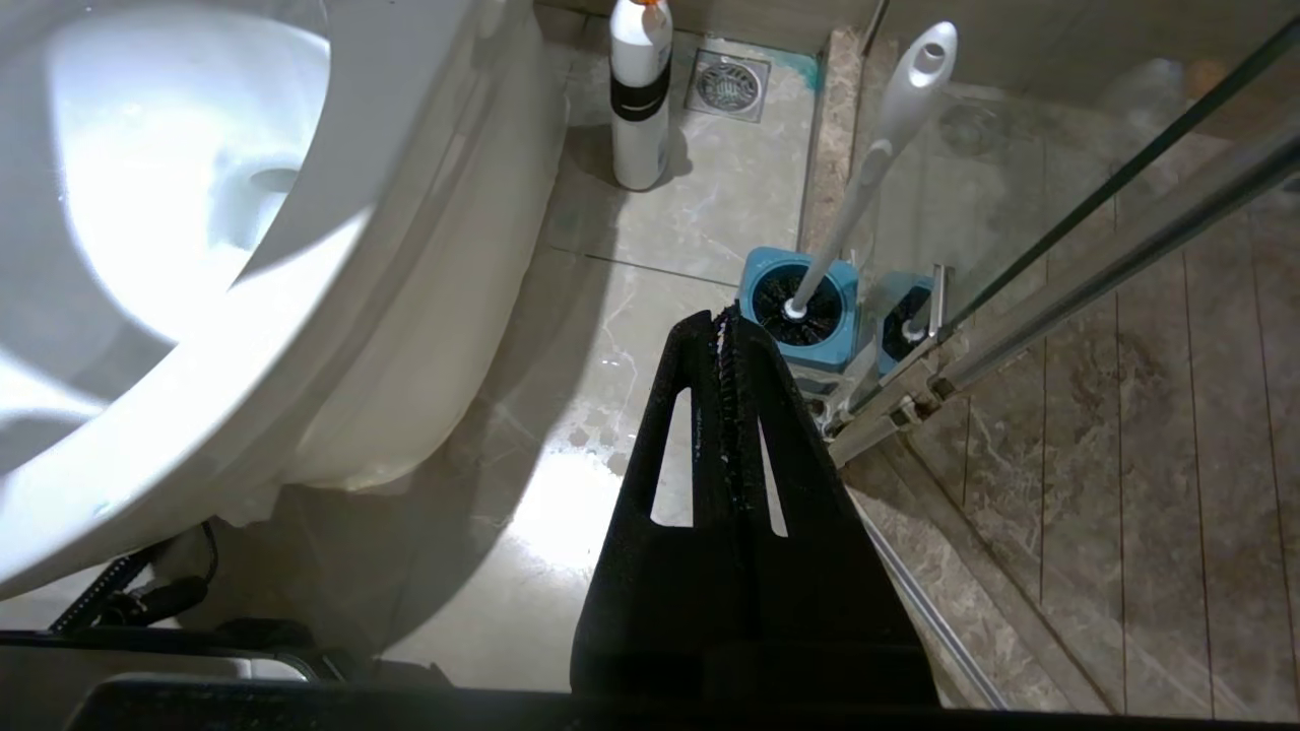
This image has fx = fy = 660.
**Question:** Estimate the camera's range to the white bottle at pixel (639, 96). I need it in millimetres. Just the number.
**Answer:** 651

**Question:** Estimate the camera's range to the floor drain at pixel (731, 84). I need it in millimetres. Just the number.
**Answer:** 862

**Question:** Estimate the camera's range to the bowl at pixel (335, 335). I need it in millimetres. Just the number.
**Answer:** 348

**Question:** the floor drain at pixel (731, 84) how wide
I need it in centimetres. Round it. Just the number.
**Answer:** 10

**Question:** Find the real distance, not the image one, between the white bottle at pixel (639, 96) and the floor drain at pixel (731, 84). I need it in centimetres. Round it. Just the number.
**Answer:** 26

